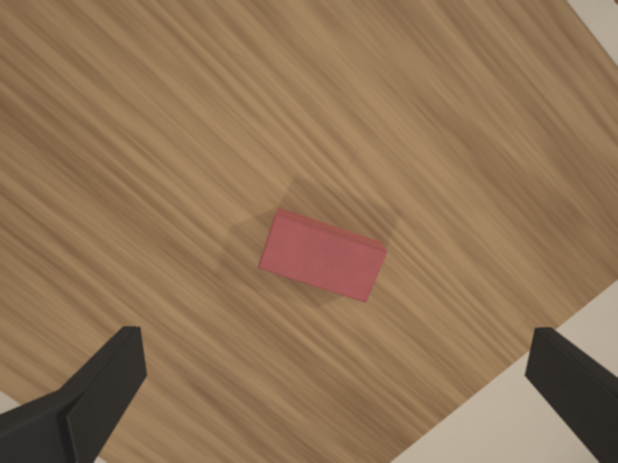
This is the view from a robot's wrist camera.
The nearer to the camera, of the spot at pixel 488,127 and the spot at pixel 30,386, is the spot at pixel 488,127.
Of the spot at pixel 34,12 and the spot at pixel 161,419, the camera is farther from the spot at pixel 161,419.
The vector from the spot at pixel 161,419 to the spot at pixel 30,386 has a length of 0.092 metres.
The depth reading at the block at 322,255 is 0.207 metres.
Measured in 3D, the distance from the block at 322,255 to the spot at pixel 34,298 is 0.189 metres.
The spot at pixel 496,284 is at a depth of 0.235 metres.
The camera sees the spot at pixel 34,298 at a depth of 0.237 metres.
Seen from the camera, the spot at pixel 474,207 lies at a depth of 0.222 metres.
